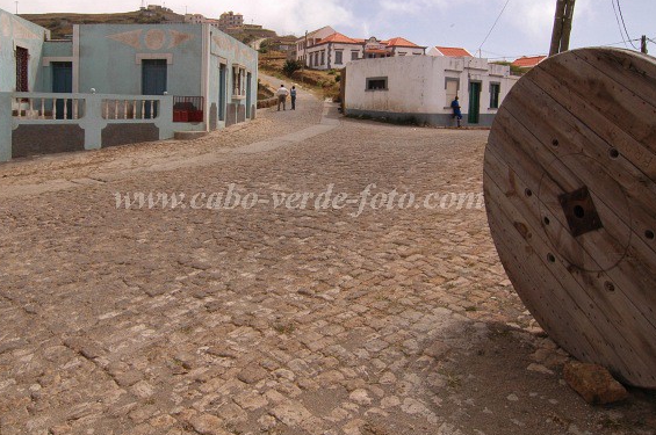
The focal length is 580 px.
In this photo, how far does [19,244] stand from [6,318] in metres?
2.44

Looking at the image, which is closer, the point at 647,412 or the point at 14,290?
the point at 647,412

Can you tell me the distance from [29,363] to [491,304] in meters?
3.48

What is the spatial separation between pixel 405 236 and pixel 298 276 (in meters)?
1.64

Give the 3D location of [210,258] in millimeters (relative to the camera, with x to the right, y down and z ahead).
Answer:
(-1250, 431, 6139)

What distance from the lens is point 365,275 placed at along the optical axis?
5.39m

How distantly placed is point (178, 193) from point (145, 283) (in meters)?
4.07

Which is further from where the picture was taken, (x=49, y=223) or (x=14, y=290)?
(x=49, y=223)

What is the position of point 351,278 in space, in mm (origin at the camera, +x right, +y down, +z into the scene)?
(206, 558, 5326)

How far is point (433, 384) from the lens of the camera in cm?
355

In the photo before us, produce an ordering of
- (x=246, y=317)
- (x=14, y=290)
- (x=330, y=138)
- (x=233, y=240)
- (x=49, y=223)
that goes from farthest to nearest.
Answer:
(x=330, y=138) → (x=49, y=223) → (x=233, y=240) → (x=14, y=290) → (x=246, y=317)

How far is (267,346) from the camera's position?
4.11m

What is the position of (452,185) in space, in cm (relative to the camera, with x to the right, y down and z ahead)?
(188, -50, 892)

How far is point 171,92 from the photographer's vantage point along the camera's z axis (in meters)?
19.9

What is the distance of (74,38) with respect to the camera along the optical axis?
2019 centimetres

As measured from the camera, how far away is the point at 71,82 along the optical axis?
2170 centimetres

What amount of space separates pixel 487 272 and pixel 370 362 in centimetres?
191

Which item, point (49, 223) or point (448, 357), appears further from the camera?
point (49, 223)

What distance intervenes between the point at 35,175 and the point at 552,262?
1278 centimetres

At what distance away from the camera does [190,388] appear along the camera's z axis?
11.9 ft

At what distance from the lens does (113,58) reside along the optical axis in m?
20.2

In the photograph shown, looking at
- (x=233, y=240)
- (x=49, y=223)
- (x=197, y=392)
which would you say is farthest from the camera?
(x=49, y=223)

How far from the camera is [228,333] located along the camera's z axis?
434 centimetres
